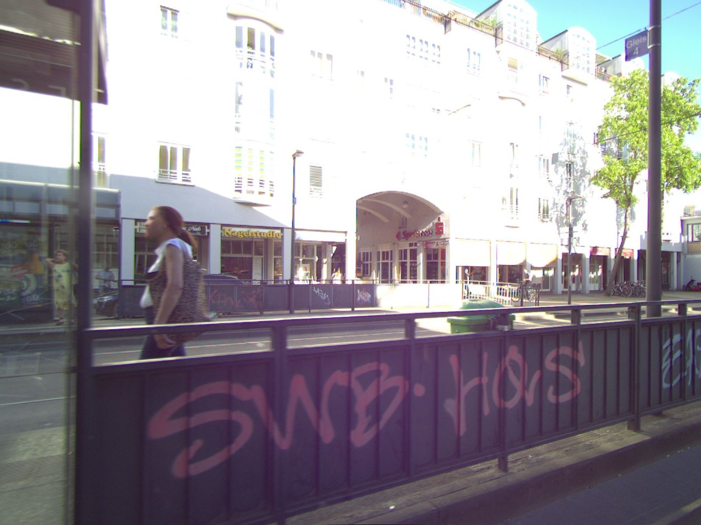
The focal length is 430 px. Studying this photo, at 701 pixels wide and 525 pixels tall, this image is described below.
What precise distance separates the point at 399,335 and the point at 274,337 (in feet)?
9.01

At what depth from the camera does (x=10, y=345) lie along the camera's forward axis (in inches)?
315

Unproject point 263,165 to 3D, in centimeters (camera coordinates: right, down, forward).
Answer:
(-392, -425, 1993)

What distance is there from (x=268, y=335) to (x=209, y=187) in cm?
1121

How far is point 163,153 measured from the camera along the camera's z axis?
21878mm

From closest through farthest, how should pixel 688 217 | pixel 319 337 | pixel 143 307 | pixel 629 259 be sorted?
1. pixel 143 307
2. pixel 319 337
3. pixel 629 259
4. pixel 688 217

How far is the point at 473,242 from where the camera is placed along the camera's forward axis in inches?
1039

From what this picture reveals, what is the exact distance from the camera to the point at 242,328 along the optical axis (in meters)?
9.94

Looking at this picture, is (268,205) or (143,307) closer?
(143,307)

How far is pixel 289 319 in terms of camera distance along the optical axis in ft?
34.8

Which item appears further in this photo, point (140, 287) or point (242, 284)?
point (242, 284)

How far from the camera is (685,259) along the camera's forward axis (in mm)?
37654

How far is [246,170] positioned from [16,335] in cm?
1255

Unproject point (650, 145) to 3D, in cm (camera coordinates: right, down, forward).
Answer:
(257, -97, 357)

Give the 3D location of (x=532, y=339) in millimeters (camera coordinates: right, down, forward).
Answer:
(3910, 1590, 9041)

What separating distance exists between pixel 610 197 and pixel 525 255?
7.00 metres

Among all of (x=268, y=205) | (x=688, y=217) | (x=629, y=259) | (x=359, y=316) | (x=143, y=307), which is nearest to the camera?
(x=143, y=307)

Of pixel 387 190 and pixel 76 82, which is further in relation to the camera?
pixel 387 190

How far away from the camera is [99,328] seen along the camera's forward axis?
350 inches

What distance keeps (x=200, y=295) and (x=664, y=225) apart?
44.9 m

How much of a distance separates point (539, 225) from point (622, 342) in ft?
93.2

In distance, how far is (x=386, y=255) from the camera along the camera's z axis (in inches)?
1280

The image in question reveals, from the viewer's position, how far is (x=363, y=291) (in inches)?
542
